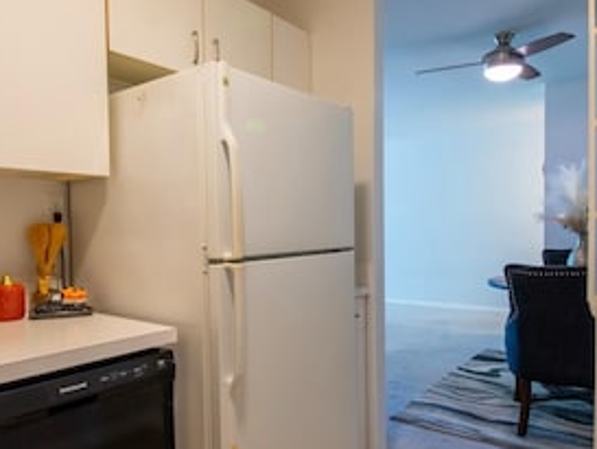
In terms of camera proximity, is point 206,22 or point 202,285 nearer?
point 202,285

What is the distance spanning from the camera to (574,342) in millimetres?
2637

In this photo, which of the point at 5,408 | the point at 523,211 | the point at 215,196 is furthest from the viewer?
the point at 523,211

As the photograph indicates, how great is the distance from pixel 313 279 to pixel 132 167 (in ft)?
2.36

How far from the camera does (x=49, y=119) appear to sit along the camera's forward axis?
1.40 meters

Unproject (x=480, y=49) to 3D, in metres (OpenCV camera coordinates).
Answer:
(1.36, -1.33, 3.84)

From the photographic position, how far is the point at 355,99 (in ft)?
7.52

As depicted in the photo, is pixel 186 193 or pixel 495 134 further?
pixel 495 134

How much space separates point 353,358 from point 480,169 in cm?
525

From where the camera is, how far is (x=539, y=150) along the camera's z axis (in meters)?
6.12

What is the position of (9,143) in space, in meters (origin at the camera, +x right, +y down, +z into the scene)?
(-0.83, -0.23, 1.32)

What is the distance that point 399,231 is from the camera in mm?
7261

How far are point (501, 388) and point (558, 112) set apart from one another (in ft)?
9.43

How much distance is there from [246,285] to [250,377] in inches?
11.2

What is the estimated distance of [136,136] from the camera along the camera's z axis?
153cm

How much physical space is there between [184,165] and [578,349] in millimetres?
2335

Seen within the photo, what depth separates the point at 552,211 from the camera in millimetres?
4941

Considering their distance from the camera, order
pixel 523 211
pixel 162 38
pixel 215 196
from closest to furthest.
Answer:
pixel 215 196 < pixel 162 38 < pixel 523 211

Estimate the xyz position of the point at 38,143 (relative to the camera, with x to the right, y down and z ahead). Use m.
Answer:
(-0.78, -0.24, 1.38)

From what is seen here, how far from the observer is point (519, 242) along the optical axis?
20.6ft

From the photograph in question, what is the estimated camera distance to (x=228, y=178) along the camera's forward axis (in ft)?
4.40

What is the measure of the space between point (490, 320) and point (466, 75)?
10.5 feet

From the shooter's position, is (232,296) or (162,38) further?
(162,38)
